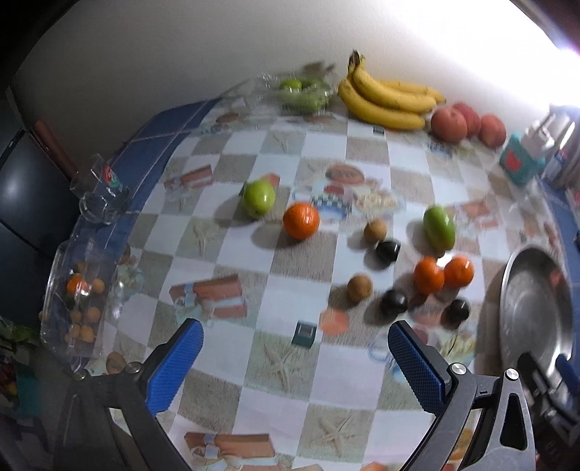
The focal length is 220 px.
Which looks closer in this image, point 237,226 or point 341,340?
point 341,340

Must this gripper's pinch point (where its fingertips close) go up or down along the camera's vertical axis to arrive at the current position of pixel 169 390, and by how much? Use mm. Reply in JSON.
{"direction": "down", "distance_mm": 18}

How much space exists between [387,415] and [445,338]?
10.1 cm

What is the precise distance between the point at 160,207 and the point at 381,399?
394 millimetres

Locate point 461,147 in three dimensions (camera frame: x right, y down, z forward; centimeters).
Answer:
(32.4, -20.8, 30.1)

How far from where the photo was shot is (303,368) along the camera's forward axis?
0.636ft

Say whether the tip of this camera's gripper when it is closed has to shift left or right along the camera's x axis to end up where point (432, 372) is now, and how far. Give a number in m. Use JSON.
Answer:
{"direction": "right", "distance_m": 0.053}

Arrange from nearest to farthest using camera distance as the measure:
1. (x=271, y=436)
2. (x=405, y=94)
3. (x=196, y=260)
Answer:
(x=271, y=436) < (x=196, y=260) < (x=405, y=94)

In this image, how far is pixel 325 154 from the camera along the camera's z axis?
30.7 centimetres

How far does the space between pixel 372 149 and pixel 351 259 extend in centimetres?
19.1

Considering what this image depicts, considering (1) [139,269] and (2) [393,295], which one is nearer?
(2) [393,295]

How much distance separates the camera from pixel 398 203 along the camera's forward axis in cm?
26.1

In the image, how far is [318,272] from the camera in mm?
235

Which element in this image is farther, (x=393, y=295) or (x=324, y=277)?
(x=324, y=277)

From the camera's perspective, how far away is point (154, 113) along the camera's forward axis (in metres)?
0.502

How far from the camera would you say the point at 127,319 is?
0.232 m

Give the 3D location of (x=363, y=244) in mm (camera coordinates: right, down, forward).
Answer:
(79, -12, 244)

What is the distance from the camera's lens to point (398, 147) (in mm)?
302

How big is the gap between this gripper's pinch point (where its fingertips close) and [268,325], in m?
0.096

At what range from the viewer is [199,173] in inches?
12.73

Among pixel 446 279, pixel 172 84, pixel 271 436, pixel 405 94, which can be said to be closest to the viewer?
pixel 271 436

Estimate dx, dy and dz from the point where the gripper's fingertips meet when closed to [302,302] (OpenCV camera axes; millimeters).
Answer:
(9, 14, 92)

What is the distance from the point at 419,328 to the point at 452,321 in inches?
1.77

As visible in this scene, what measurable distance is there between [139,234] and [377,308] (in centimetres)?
34.7

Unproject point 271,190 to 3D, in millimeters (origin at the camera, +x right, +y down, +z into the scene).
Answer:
(-26, -78, 259)

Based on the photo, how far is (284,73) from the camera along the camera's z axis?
38.3 cm

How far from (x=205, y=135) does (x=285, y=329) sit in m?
0.384
